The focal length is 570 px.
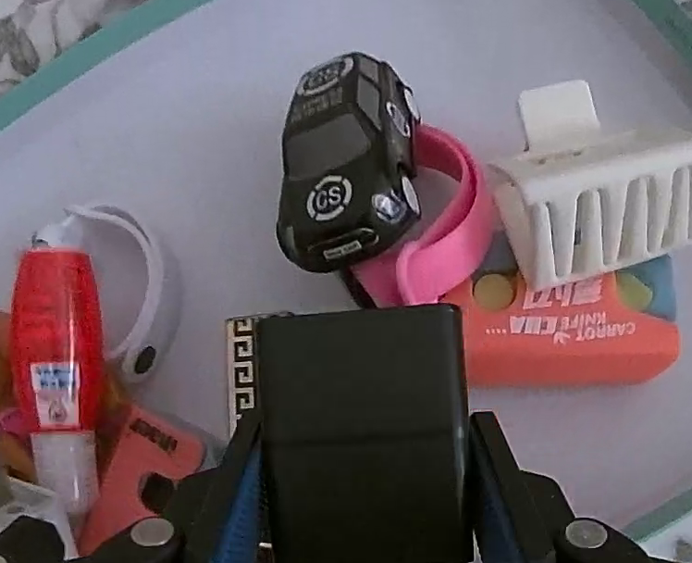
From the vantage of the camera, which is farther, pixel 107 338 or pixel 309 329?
pixel 107 338

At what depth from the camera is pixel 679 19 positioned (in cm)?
14.7

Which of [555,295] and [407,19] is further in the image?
[407,19]

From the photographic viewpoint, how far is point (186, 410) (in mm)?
171

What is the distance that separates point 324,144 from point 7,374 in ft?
0.41

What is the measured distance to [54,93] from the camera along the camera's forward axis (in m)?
0.21

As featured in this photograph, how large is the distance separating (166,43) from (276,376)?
0.556 ft

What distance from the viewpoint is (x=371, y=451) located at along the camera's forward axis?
0.324 ft

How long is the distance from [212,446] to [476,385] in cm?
8.0

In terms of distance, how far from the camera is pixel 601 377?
0.13 metres

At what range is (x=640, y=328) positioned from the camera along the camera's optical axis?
0.414 ft

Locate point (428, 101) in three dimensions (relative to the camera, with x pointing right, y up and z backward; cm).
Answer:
(2.8, 6.0, -18.4)

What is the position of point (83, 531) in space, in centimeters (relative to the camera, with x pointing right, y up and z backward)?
(-7.7, -7.3, -14.2)

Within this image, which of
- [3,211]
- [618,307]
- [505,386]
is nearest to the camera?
[618,307]

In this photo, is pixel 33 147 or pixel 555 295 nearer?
pixel 555 295

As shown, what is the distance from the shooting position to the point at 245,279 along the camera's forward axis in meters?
0.18

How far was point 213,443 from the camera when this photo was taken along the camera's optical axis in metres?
0.17

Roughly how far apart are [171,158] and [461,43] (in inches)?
4.47

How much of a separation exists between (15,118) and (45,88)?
21 millimetres

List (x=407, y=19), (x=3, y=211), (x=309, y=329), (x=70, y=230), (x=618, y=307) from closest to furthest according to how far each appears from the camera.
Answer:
(x=309, y=329) → (x=618, y=307) → (x=70, y=230) → (x=407, y=19) → (x=3, y=211)

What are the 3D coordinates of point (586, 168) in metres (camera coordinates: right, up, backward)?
(0.051, 0.024, -0.113)

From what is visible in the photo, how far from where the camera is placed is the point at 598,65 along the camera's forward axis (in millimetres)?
174

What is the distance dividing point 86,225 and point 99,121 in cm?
6.4
